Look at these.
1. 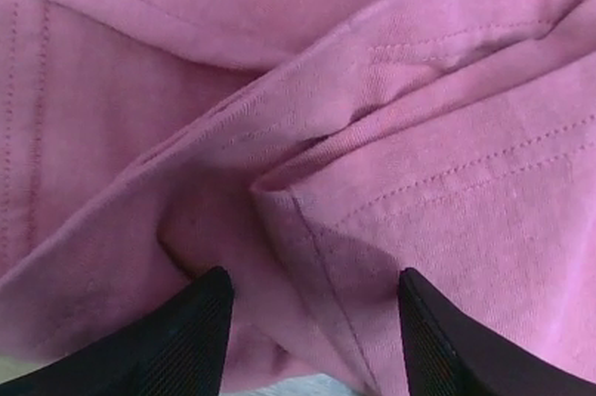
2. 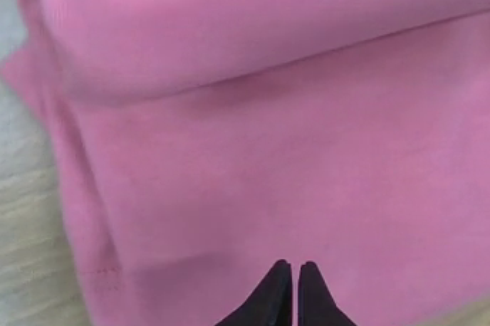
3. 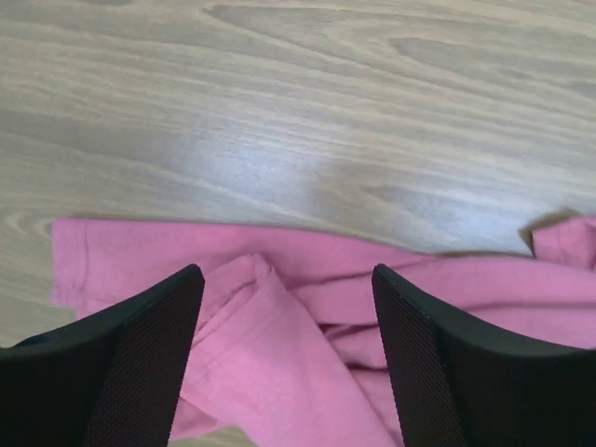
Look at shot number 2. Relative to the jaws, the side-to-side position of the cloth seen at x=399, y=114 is 37 mm right.
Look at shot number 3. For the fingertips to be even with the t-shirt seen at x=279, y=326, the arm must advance 19 mm.
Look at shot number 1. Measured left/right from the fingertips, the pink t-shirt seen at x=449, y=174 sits 35 mm right.
